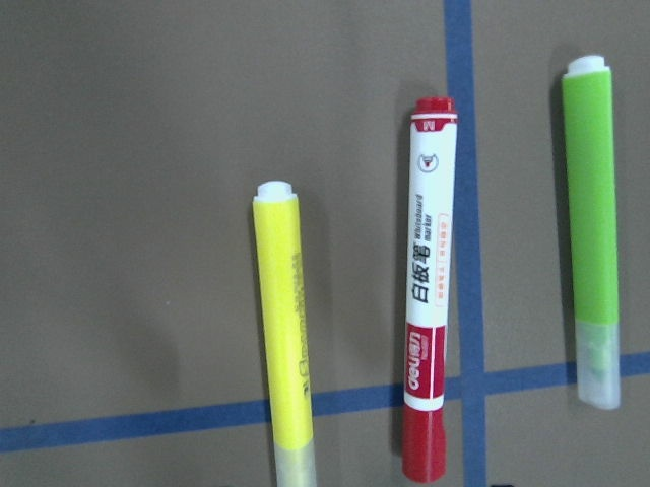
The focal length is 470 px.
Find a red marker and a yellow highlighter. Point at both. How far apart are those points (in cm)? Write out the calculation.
Red marker: pixel (427, 304), depth ≈ 17.0 cm
Yellow highlighter: pixel (283, 336), depth ≈ 17.0 cm
Offset across the image ≈ 5.3 cm
Depth offset = 17.0 − 17.0 = 0.0 cm
Straight-line distance = √(offset across the image² + depth offset²) = √(5.3² + 0.0²) = 5.3 cm
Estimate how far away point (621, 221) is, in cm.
18.7
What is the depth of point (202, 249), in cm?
17.6
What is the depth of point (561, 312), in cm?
19.3
